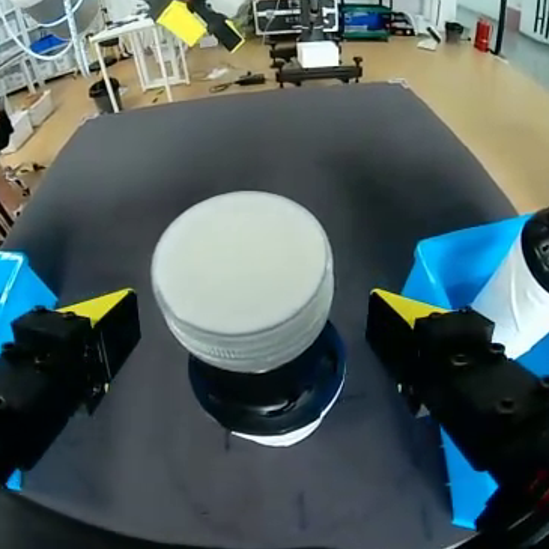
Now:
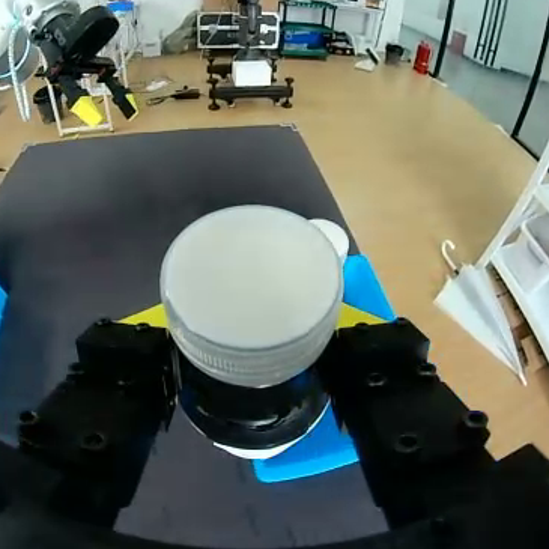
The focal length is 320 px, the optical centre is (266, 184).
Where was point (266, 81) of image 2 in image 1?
[334, 62]
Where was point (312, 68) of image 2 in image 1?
[375, 49]
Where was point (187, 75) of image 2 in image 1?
[249, 63]
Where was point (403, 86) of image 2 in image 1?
[467, 64]
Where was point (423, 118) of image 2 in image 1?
[493, 95]
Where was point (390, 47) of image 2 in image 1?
[449, 25]
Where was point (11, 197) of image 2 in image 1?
[65, 174]
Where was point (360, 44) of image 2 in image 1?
[419, 23]
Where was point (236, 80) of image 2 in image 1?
[303, 61]
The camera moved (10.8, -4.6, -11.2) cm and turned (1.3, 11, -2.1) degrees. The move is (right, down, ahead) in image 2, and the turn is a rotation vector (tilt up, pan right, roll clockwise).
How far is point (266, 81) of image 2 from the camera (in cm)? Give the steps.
Same point in image 1: (334, 62)
Lens distortion: too large to triangulate
Depth by eye: about 248.1 cm
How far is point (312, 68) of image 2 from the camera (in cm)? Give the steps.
Same point in image 1: (375, 49)
Lens distortion: too large to triangulate
Depth by eye: about 342.0 cm
